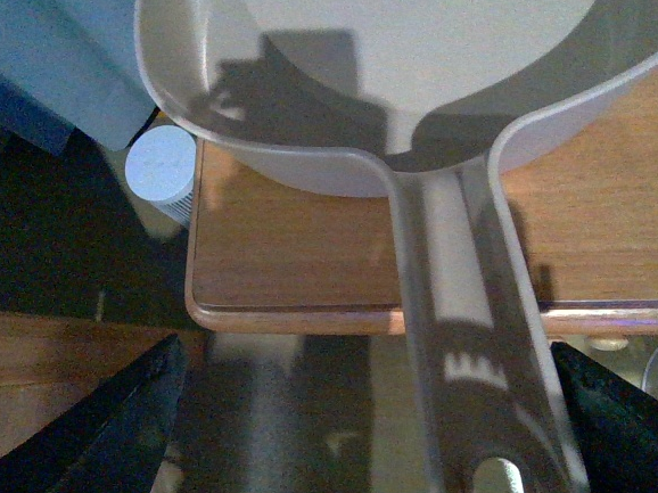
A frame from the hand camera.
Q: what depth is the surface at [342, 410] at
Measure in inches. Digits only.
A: 26.2
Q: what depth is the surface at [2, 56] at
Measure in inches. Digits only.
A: 21.6
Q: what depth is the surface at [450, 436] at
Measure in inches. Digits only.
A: 3.8
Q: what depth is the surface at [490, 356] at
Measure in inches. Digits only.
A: 4.2
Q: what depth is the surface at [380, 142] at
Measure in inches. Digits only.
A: 8.3
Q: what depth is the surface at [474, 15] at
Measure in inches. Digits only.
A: 8.5
